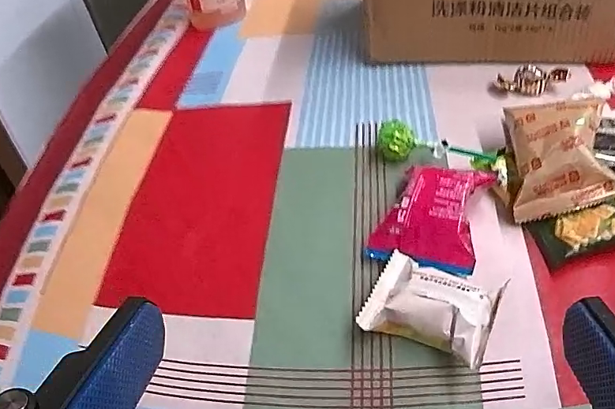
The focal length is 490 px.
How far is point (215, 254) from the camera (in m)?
0.269
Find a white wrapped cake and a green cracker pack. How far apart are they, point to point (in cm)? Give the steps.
White wrapped cake: at (433, 310), depth ≈ 20.9 cm
Green cracker pack: at (598, 227), depth ≈ 25.0 cm
Offset in the image plane ≈ 10.6 cm
Depth offset = 25.0 - 20.9 = 4.1 cm
Straight-line distance = √(offset in the image plane² + depth offset²) = √(10.6² + 4.1²) = 11.4 cm
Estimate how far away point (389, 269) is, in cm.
23.9
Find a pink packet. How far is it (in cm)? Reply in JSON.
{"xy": [433, 215], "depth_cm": 24.9}
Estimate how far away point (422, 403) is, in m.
0.201
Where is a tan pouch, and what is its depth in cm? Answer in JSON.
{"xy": [559, 164], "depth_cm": 25.7}
